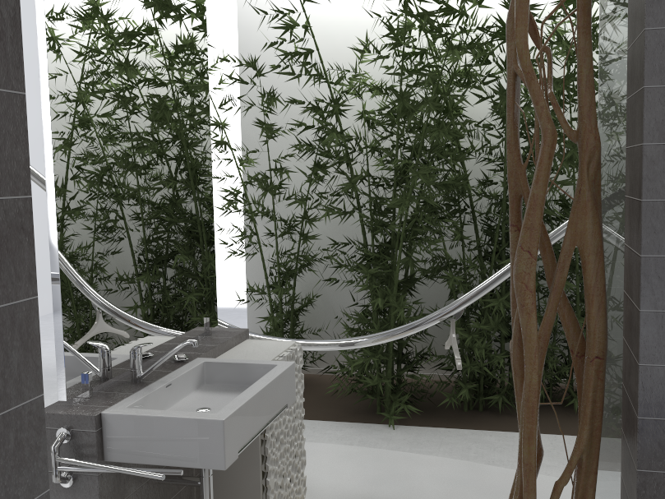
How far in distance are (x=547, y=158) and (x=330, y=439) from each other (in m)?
3.24

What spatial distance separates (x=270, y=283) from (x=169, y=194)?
11.8ft

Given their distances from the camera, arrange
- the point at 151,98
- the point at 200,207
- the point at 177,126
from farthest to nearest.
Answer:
the point at 200,207 → the point at 177,126 → the point at 151,98

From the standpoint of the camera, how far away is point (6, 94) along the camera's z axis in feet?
3.05

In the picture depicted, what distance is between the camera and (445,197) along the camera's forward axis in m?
5.19

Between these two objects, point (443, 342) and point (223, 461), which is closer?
point (223, 461)

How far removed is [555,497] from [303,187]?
4542 millimetres

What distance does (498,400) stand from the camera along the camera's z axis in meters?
5.11

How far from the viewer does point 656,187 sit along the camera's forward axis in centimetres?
170

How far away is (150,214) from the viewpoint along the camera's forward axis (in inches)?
107

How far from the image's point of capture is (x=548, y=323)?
1916 millimetres

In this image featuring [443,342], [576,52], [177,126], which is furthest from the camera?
[443,342]

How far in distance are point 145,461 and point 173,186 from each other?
113cm

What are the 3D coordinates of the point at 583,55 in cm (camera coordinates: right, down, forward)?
(64, -49, 182)

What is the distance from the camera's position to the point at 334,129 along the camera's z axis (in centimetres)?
516

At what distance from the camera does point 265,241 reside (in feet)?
20.9

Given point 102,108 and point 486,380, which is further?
point 486,380

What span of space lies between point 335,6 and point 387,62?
0.64 m

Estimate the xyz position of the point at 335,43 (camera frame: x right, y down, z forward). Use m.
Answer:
(0.03, -1.70, 6.02)

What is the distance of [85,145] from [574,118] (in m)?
3.63

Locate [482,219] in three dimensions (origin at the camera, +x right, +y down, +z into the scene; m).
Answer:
(1.12, -0.23, 5.40)

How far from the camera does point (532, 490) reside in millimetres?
1913

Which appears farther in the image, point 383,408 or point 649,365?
point 383,408
